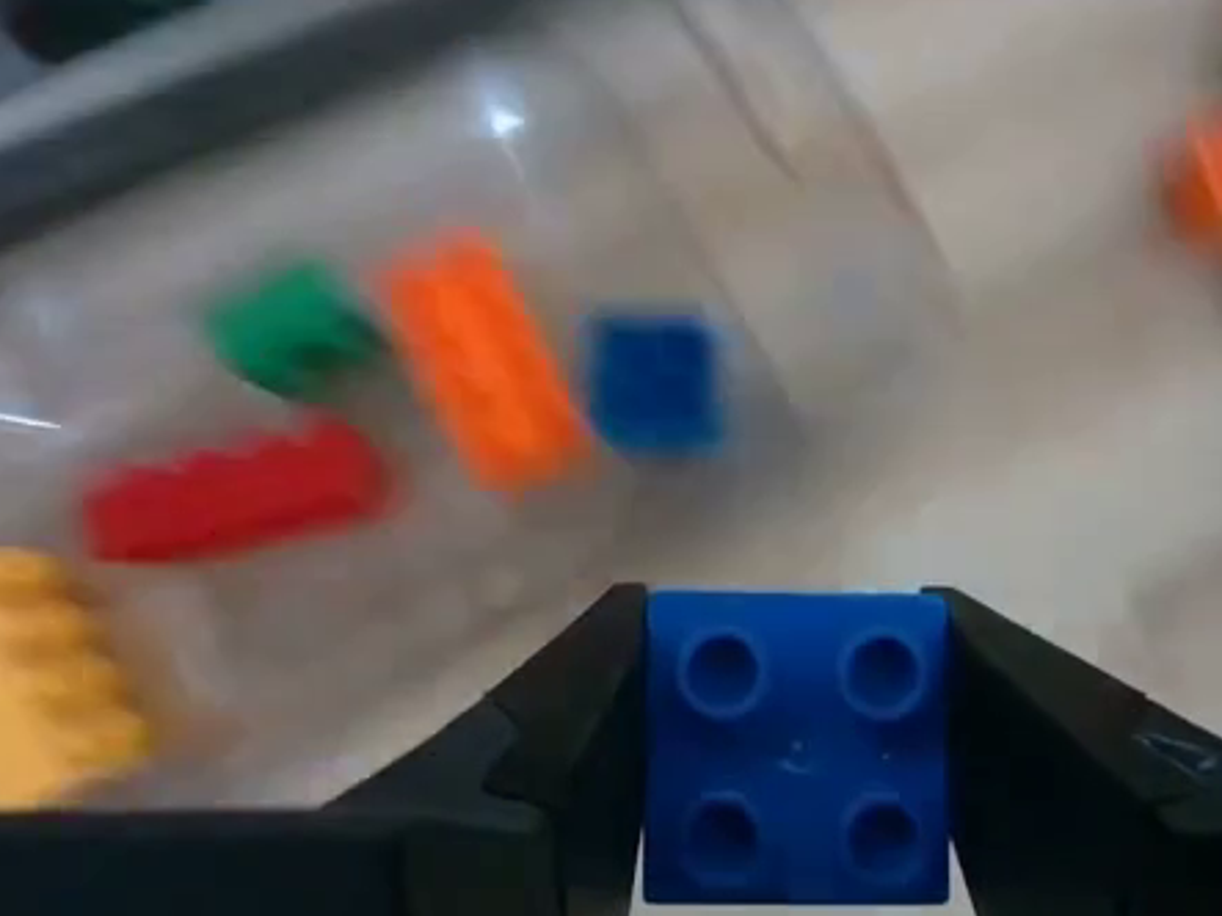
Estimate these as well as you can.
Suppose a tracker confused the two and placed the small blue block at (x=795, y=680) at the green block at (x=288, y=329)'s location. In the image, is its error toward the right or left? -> Left
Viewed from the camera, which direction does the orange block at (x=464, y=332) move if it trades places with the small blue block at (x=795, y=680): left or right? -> Right
